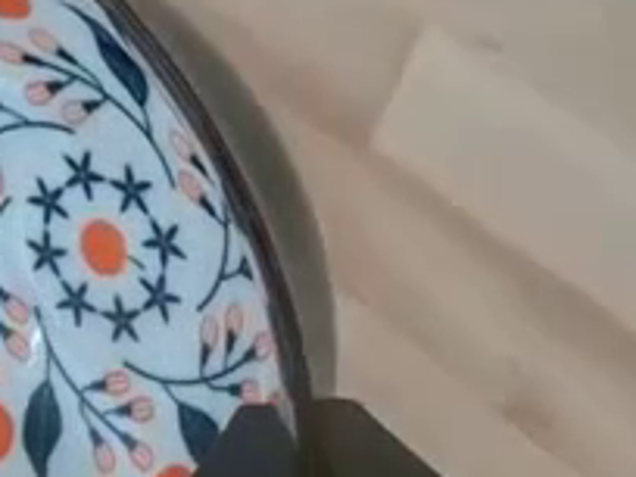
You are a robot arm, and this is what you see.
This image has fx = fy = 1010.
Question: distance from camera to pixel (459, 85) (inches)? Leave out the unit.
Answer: 11.8

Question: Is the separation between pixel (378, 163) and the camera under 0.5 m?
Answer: yes

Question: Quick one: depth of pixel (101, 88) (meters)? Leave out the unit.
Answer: 0.145

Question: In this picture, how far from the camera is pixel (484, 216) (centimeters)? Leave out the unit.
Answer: 30.7

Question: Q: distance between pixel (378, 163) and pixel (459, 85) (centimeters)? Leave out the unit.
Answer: 3.7

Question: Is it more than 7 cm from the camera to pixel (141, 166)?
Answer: yes

